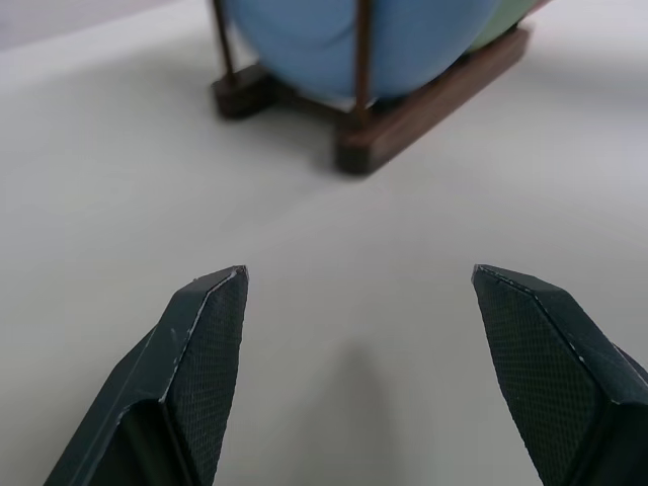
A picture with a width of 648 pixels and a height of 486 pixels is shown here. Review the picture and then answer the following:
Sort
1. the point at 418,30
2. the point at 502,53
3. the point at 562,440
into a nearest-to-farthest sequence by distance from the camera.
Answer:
the point at 562,440 < the point at 418,30 < the point at 502,53

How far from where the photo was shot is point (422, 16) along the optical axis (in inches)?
6.28

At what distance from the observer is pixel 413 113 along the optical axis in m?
0.206

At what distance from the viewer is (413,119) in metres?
0.209

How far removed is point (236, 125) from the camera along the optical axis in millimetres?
248

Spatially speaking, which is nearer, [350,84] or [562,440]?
[562,440]

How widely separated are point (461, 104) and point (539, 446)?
0.733 ft

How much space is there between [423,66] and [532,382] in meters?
0.155

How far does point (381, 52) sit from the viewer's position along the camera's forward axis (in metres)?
0.173

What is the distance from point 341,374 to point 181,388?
2.69 inches

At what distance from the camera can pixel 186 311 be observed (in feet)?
0.236

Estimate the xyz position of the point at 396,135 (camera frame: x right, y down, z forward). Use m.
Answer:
(0.037, -0.055, 0.202)

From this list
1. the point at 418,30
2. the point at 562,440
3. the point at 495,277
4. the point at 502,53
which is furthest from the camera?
the point at 502,53

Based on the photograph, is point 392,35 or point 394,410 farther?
point 392,35

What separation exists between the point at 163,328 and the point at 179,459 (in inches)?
0.82

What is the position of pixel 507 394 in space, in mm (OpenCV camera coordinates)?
(40, 32, 85)

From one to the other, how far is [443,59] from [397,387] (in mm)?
150

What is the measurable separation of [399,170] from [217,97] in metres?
0.119

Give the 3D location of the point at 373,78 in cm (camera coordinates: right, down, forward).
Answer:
(2.3, -7.7, 18.5)

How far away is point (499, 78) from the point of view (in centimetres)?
27.8

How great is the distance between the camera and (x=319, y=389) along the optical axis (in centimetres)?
11.7

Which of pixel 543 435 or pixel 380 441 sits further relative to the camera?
pixel 380 441

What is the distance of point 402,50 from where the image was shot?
0.172 metres
